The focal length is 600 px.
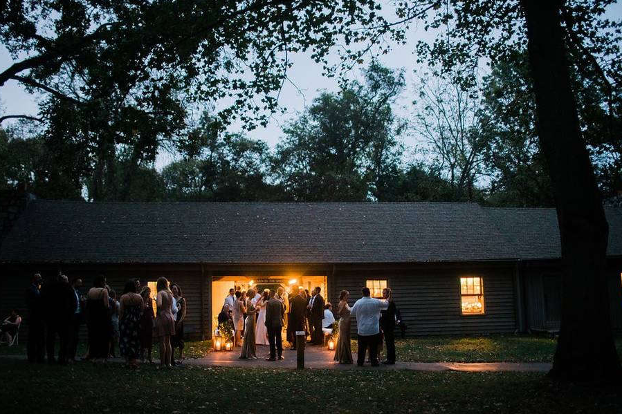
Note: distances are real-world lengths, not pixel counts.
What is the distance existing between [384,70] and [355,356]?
35808mm

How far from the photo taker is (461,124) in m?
41.3

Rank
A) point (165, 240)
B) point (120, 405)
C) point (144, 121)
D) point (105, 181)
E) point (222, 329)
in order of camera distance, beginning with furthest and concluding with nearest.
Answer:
1. point (105, 181)
2. point (165, 240)
3. point (222, 329)
4. point (144, 121)
5. point (120, 405)

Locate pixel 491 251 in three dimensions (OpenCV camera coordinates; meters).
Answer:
(7.18, 1.76, 24.02)

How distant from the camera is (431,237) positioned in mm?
24877

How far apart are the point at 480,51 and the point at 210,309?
1356 centimetres

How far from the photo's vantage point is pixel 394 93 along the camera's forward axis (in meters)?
49.5

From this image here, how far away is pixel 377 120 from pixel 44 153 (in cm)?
2487

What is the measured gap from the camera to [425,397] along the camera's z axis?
9353 mm

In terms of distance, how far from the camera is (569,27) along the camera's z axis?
12.2 meters

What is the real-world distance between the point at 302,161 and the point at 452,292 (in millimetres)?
26661

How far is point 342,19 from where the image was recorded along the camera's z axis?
40.6ft

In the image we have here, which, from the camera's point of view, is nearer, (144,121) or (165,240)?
(144,121)

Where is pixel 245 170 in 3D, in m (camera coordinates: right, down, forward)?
(-5.13, -2.89, 47.51)

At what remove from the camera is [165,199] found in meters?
47.1

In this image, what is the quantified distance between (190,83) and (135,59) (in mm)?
1790

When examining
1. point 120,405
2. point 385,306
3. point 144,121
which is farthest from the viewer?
point 385,306

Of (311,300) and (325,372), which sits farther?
(311,300)

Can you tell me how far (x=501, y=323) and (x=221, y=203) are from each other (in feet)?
42.1

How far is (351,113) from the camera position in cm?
4868

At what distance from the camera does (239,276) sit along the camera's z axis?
2309cm

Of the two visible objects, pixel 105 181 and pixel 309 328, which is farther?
pixel 105 181

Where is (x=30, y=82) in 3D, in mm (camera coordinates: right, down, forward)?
(-7561, -3360, 16223)
